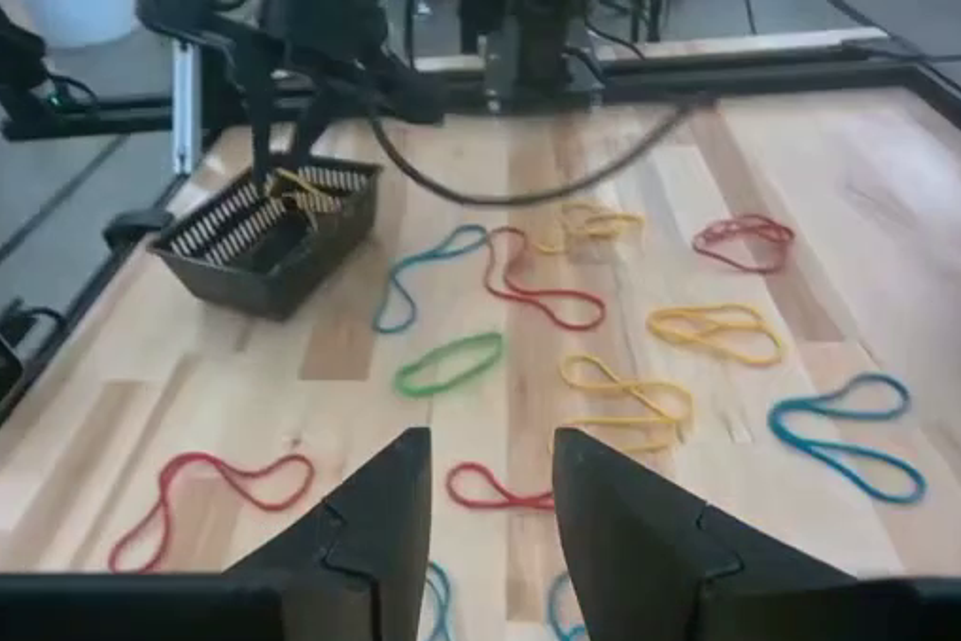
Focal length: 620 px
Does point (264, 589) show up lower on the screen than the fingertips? yes
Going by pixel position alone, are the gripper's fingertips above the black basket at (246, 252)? no
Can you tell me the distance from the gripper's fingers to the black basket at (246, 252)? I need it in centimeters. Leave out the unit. 43.0
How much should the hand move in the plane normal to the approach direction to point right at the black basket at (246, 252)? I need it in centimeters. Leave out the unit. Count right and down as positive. [-16.5, 4.8]
